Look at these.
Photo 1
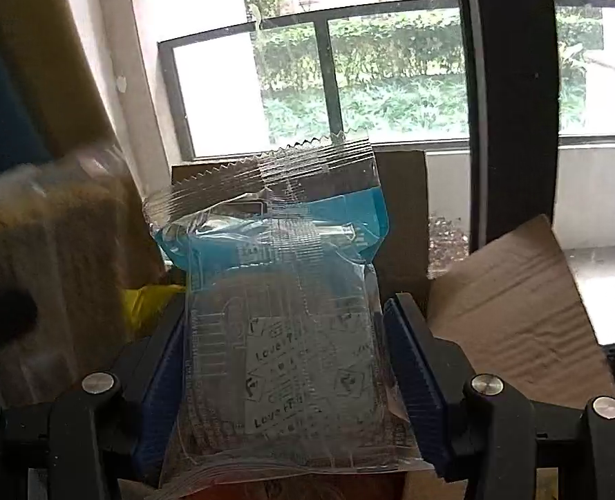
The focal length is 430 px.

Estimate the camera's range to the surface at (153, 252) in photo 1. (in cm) about 42.9cm
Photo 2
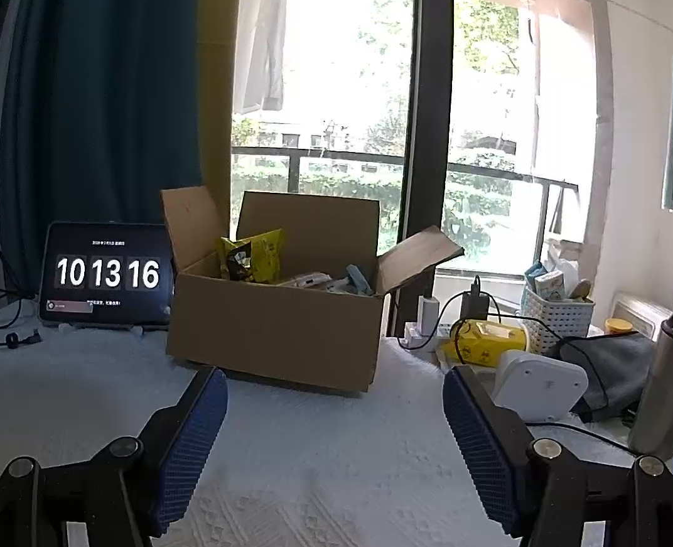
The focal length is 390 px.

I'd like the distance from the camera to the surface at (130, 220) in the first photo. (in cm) about 40.0cm
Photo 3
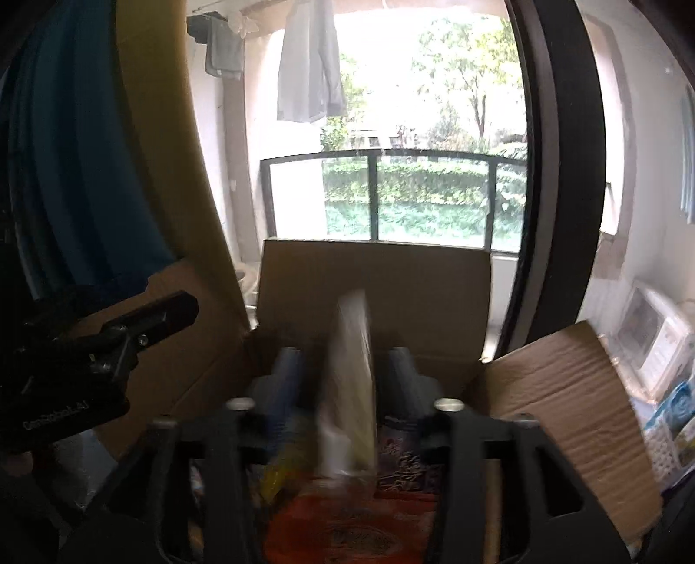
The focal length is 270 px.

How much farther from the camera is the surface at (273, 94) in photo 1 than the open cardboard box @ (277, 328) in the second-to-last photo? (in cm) 133.9cm
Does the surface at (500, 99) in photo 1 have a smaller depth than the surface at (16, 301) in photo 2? yes
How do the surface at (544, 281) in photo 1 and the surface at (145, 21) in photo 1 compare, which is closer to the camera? the surface at (544, 281) in photo 1
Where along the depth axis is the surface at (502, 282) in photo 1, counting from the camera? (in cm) about 27.7cm
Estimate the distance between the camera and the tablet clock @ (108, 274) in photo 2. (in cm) about 57.1cm
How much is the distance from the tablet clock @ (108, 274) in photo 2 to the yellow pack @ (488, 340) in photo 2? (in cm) about 60.7cm
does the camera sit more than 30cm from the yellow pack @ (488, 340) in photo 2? yes
